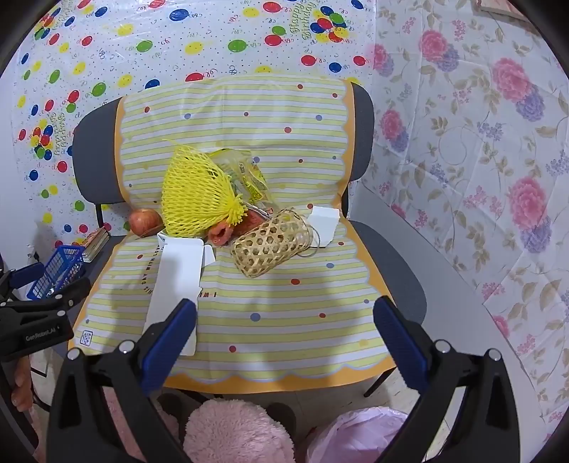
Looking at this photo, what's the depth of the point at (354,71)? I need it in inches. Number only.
21.8
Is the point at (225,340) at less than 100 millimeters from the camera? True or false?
false
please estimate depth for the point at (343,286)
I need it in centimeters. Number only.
36.4
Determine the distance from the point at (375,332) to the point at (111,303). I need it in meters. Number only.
0.457
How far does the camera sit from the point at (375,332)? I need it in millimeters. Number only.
290
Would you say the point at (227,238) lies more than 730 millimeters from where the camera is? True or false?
false
